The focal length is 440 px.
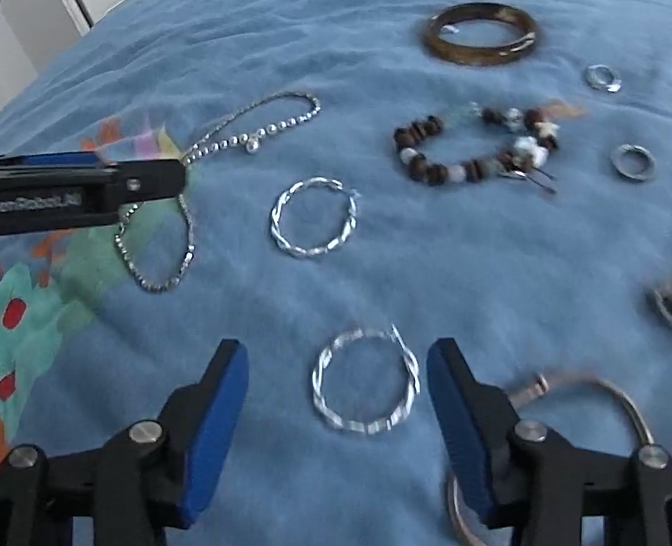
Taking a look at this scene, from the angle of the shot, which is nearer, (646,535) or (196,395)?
(646,535)

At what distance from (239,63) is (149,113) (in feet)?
0.248

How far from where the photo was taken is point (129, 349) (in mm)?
180

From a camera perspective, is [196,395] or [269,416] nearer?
[196,395]

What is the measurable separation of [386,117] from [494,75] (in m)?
0.068

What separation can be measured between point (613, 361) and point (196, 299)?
170 mm

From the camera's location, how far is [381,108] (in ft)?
0.720

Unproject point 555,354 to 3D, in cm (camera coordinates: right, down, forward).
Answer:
(7.5, 3.0, 13.5)

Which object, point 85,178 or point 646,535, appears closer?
point 646,535

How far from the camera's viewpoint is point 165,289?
0.193m

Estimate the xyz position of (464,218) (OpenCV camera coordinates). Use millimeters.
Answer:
(53, -22, 173)

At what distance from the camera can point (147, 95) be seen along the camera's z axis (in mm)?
298

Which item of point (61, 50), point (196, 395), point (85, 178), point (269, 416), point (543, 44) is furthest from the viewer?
point (61, 50)

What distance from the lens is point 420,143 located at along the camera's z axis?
20.1cm

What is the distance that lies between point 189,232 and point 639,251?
0.205 metres

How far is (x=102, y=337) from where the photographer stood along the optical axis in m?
0.187

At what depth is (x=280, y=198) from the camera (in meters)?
0.204

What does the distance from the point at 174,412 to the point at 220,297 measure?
10.3cm

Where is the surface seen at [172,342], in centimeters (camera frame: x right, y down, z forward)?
(-7.0, 3.1, 17.7)

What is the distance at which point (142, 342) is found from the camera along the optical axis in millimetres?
180

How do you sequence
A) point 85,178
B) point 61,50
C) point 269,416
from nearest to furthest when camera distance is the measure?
point 85,178, point 269,416, point 61,50

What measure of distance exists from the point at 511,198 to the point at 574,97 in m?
0.081

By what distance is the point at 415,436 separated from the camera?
13.6 centimetres
